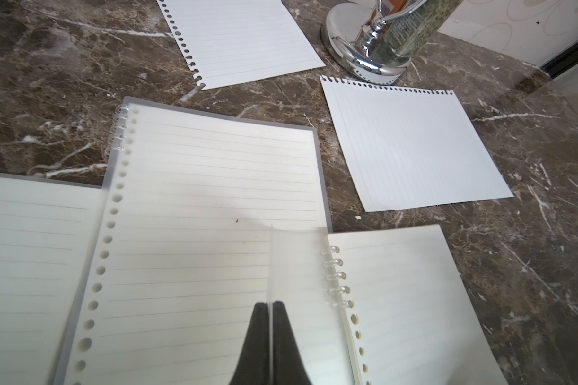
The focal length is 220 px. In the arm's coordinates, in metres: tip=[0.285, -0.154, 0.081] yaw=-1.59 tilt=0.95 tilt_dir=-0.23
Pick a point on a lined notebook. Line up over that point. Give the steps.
Lined notebook: at (416, 340)
Spot straight below the gripper: (240, 309)
Gap right in the picture ≈ 0.148 m
Gap up in the picture ≈ -0.022 m
Picture right, in the arm's axes = (cos(yaw), sin(yaw)) = (cos(-1.59), sin(-1.59)) = (-0.019, -1.000)
Picture up, in the arm's axes = (-sin(yaw), cos(yaw)) = (1.000, -0.019)
Move = gap right × picture right + gap up × picture up = 0.148 × (-0.019, -1.000) + (-0.022) × (1.000, -0.019) = (-0.025, -0.148) m
Goal = tip + move = (0.285, -0.154) + (-0.025, -0.148) = (0.260, -0.302) m
Length of the move = √((-0.025)² + (-0.148)²) = 0.150 m
Lined up before moving (within 0.02 m)? 0.150 ≥ 0.02, so no
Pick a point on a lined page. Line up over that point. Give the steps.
Lined page: at (242, 42)
Spot straight below the gripper: (240, 309)
Gap right in the picture ≈ -0.012 m
Gap up in the picture ≈ 0.283 m
Picture right, in the arm's axes = (cos(yaw), sin(yaw)) = (cos(-1.59), sin(-1.59)) = (-0.019, -1.000)
Picture up, in the arm's axes = (-sin(yaw), cos(yaw)) = (1.000, -0.019)
Move = gap right × picture right + gap up × picture up = -0.012 × (-0.019, -1.000) + 0.283 × (1.000, -0.019) = (0.283, 0.007) m
Goal = tip + move = (0.285, -0.154) + (0.283, 0.007) = (0.568, -0.147) m
Length of the move = √(0.283² + 0.007²) = 0.283 m
Lined up before moving (within 0.02 m)? 0.283 ≥ 0.02, so no
